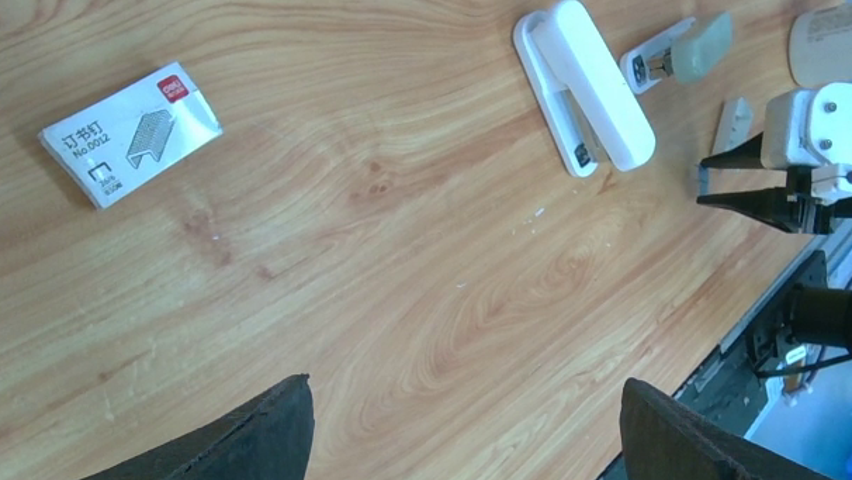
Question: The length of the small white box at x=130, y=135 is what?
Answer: 2.1 in

